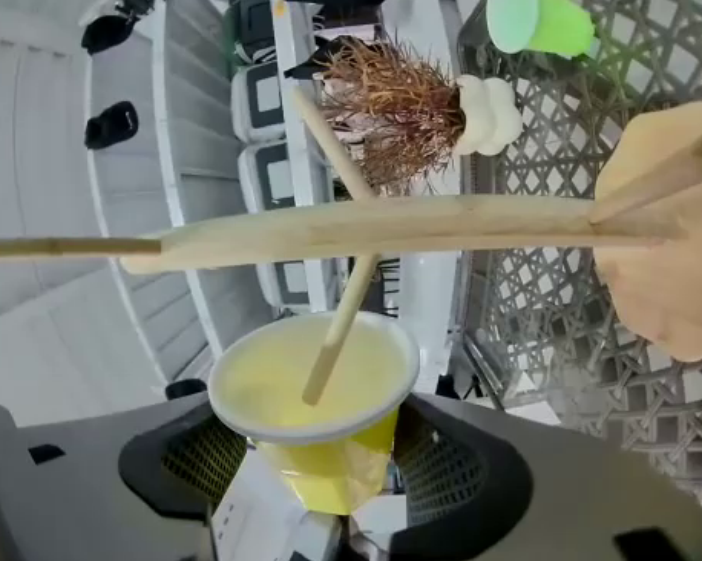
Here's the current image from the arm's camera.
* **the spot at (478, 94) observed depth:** 219 millimeters.
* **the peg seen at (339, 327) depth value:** 84 millimeters.
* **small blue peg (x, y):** Small blue peg not found.
